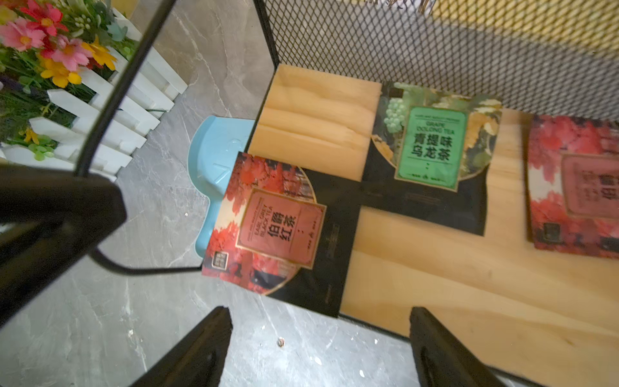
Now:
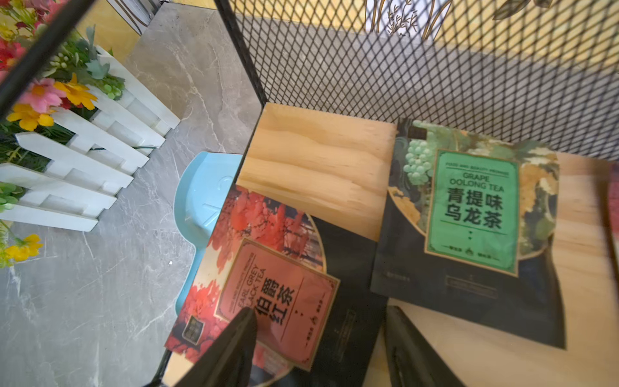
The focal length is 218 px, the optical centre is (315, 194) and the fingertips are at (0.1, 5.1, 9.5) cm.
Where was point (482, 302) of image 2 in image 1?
[429, 207]
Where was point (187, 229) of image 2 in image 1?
[200, 185]
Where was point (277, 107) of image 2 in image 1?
[288, 68]
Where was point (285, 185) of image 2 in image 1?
[296, 133]
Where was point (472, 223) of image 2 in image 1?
[429, 157]
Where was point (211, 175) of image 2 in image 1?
[220, 137]
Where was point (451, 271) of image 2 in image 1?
[411, 189]
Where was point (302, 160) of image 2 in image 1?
[309, 110]
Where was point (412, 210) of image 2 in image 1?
[388, 151]
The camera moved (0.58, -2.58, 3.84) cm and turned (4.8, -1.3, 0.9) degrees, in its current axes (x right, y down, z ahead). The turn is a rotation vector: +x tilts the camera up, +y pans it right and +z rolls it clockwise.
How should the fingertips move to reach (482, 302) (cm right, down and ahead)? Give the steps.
Match in image 1: (429, 207)
Lens distortion: small
Corrected for the turn = (429, 207) rotated by (-4.8, 1.3, -0.9) degrees = (437, 224)
Shift in y = 224 - 302 = -78 px
Pixels from centre = 224 - 194 = 30 px
Depth = (focal length * move down - pixels from centre * move ahead) / shift = (218 * (-2.58) - 30 * 3.84) / (-78) = (-562.44 - 115.2) / (-78) = -677.64 / (-78) = 8.7 cm
Right of the camera ~ 6.6 cm
Down from the camera ~ 4.0 cm
Offset = (right, down, depth) - fingertips = (6.6, 4.0, 8.7) - (0.1, 5.1, 9.5) = (6.5, -1.1, -0.8) cm
Between the fingers? no
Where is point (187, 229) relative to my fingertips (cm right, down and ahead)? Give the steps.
Match in image 1: (200, 185)
Lens distortion: small, but non-square pixels can throw off triangulation
Depth by eye ~ 28.5 cm
Right of the camera ~ -16.9 cm
Down from the camera ~ 4.2 cm
Offset = (right, down, depth) - fingertips = (-16.9, 4.2, 28.5) - (0.1, 5.1, 9.5) = (-17.0, -0.9, 19.0) cm
Between the fingers? no
